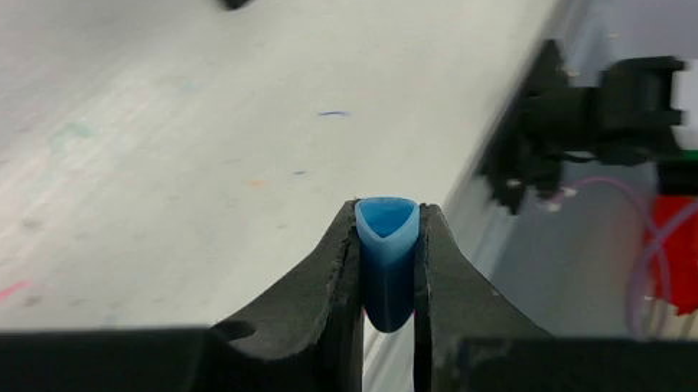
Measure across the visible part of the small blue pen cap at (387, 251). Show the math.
True span ≈ 2.9 cm
Endpoints: (387, 198), (387, 330)
Apparent span = 330 − 198 = 132 px
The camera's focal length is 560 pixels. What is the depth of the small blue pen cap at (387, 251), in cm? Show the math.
Depth = focal length × true span / apparent span = 560 × 2.9 / 132 = 12.3 cm
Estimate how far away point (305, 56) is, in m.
0.333
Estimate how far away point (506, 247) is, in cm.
52.2
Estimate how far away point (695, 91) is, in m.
0.465
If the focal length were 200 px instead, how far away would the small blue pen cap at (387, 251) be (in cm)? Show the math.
Depth = focal length × true span / apparent span = 200 × 2.9 / 132 = 4.4 cm
